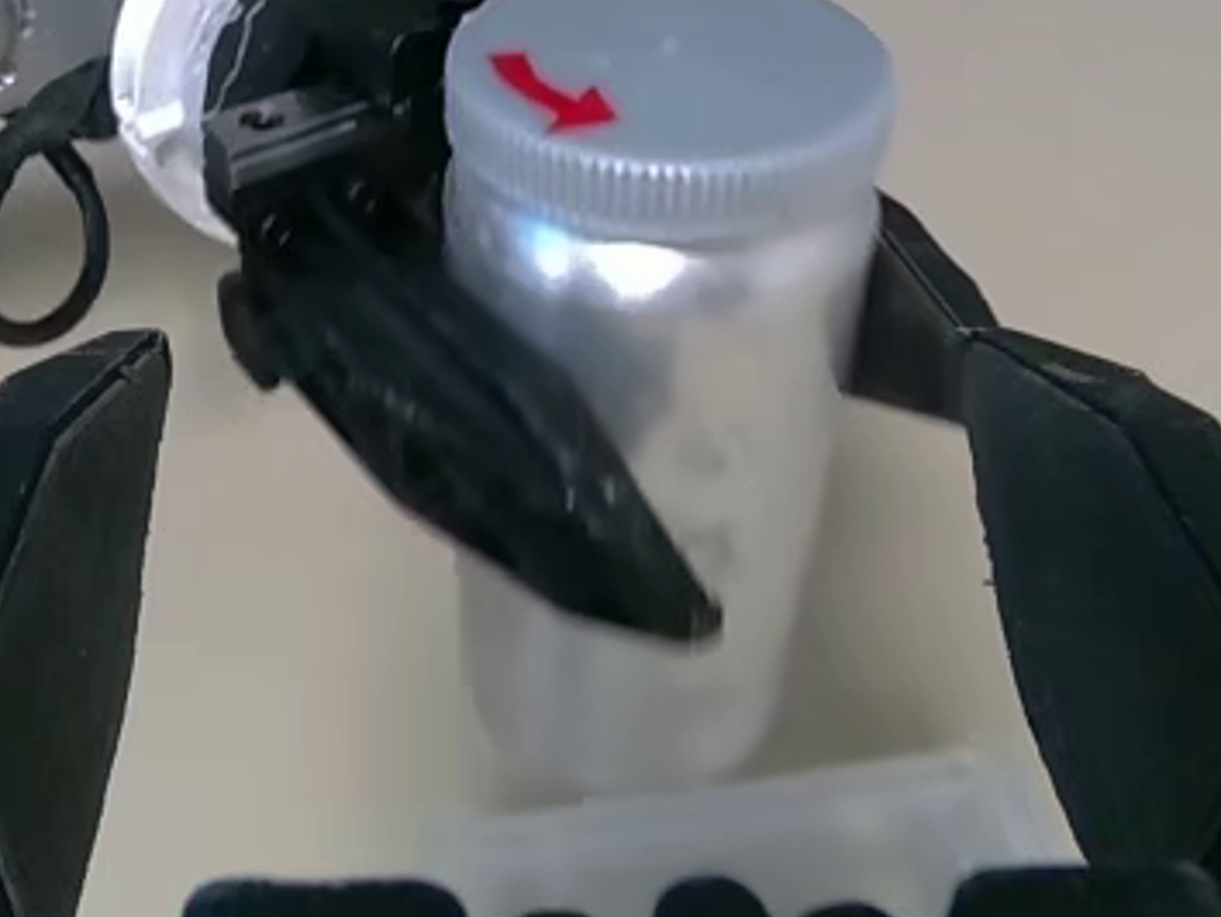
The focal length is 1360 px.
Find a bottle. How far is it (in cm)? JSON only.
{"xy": [674, 239], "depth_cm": 13.4}
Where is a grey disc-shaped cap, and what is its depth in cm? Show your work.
Position in the image: (560, 77)
Endpoints: (446, 101), (891, 101)
Size in the image = 891 − 446 = 445 px
Actual size ≈ 4.6 cm
Depth = focal length × actual size ÷ size in the image = 1360 × 4.6 ÷ 445 = 14.1 cm
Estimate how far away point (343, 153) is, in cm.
16.3
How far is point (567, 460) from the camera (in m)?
0.134
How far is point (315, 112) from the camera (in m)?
0.167
